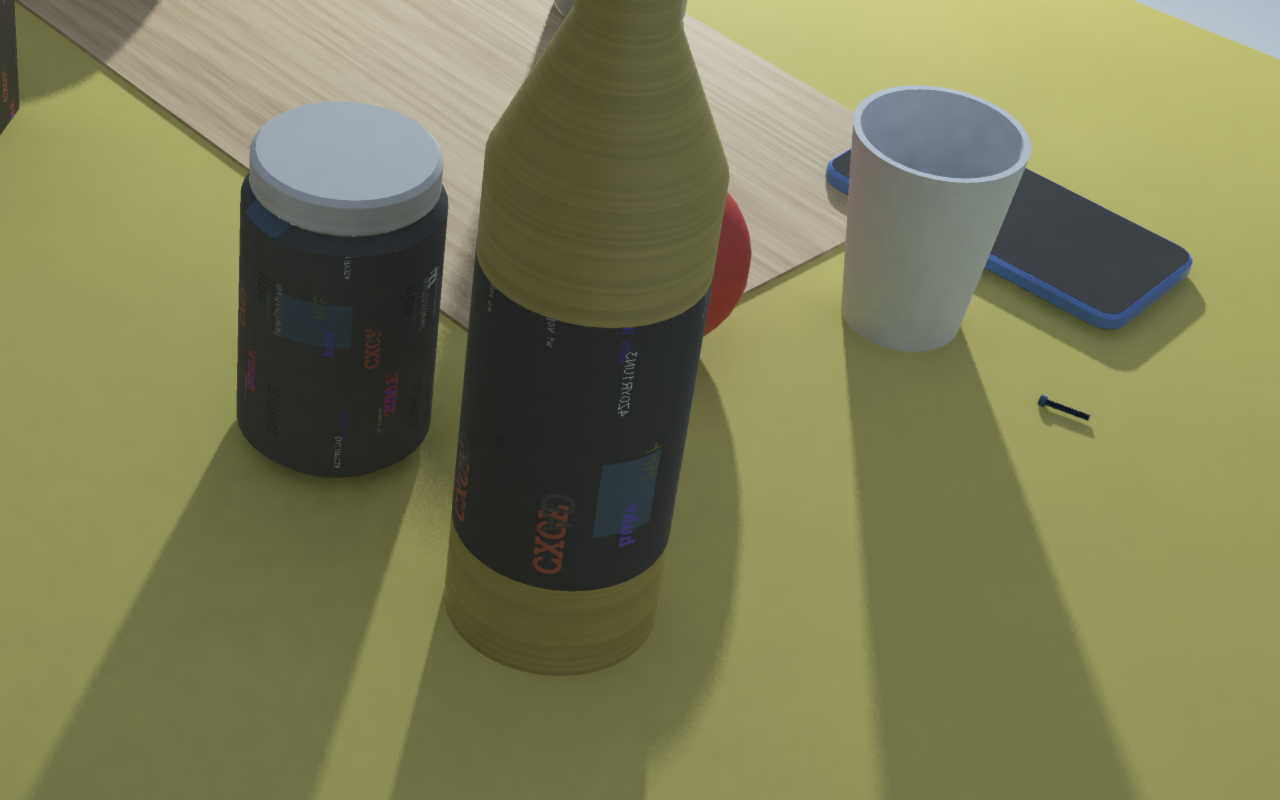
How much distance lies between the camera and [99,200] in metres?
1.012

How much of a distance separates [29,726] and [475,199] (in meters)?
0.353

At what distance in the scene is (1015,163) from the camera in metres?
0.966

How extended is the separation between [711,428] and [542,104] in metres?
0.258

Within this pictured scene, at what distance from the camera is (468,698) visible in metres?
0.809

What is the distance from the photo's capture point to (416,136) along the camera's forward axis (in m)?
0.848

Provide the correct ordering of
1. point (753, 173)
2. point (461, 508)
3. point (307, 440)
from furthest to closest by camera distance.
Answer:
point (753, 173), point (307, 440), point (461, 508)

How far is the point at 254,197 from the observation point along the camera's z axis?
32.87 inches

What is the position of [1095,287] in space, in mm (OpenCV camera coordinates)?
(197, -49, 1031)

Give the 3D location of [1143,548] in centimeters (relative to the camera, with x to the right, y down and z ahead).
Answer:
(19.3, 5.7, 91.3)

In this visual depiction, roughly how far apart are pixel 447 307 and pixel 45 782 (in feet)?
0.962

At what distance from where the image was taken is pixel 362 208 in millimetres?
813

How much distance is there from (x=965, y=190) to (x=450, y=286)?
21.6 centimetres

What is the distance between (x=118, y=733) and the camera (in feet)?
2.551

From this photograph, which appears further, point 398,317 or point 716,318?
point 716,318

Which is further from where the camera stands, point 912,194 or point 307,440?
point 912,194

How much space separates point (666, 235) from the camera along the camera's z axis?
2.343 ft
